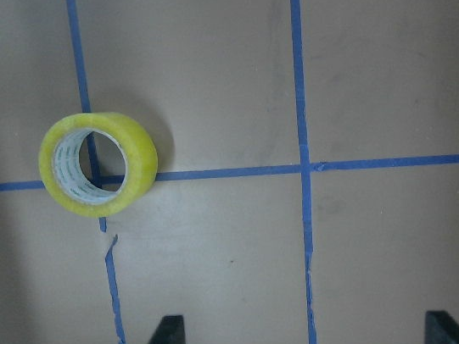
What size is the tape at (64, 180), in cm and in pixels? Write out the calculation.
True size ≈ 12.0 cm
Opposite edges: (39, 165), (157, 165)
Size in pixels = 157 − 39 = 118 px
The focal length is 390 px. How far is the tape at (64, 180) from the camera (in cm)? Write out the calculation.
Distance = focal length × true size ÷ size in pixels = 390 × 12.0 ÷ 118 = 39.7 cm
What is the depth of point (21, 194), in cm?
47.7
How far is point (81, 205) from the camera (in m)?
0.422
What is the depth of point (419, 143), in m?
0.433
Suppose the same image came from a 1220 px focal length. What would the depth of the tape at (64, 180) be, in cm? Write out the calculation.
Distance = focal length × true size ÷ size in pixels = 1220 × 12.0 ÷ 118 = 124.1 cm
